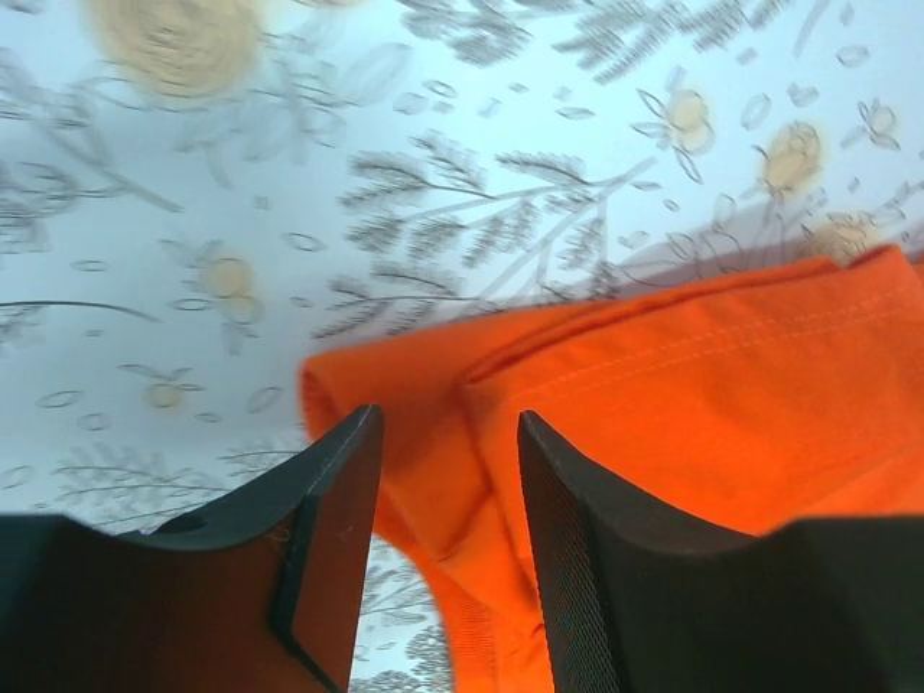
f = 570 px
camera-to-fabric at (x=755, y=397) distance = 179 mm
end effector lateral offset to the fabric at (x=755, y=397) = right: 99 mm
